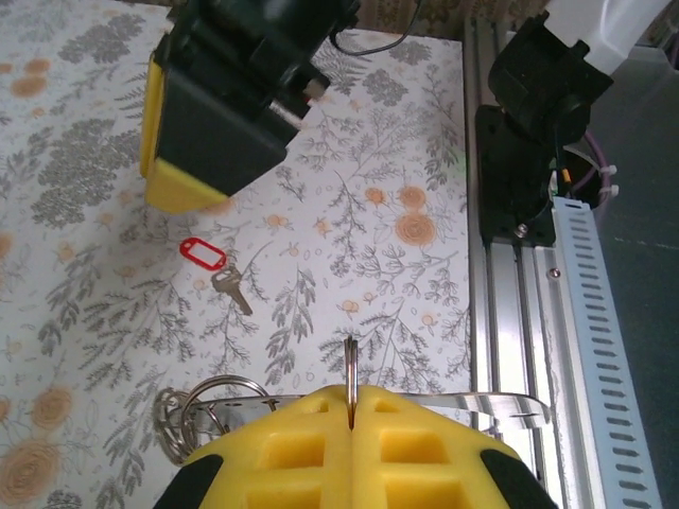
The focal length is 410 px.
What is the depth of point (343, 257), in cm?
38.7
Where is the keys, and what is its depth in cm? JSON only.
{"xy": [221, 278], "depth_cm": 36.9}
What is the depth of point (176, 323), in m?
0.34
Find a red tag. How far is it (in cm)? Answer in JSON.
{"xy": [199, 253], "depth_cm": 38.1}
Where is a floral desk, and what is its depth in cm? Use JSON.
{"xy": [371, 139], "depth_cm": 47.4}
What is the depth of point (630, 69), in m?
0.57
